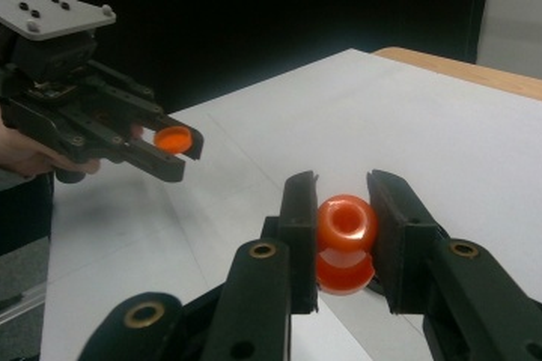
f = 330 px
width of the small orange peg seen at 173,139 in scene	2.7 cm
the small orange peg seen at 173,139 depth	24.4 cm
